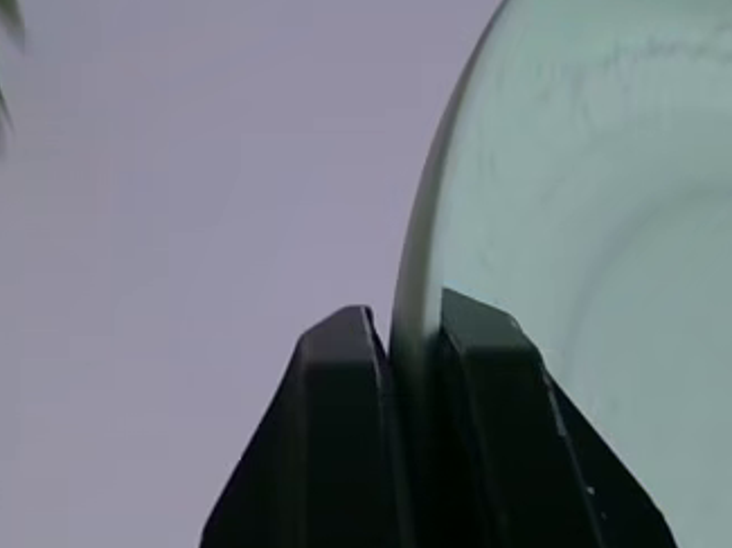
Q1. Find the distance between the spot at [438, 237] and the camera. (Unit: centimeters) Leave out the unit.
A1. 9.6

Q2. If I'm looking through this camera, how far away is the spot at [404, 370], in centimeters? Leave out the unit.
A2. 8.4

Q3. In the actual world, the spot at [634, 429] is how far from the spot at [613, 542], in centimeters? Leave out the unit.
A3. 6.7

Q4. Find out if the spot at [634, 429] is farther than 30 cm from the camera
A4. nope

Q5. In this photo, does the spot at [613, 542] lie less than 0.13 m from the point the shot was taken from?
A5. yep

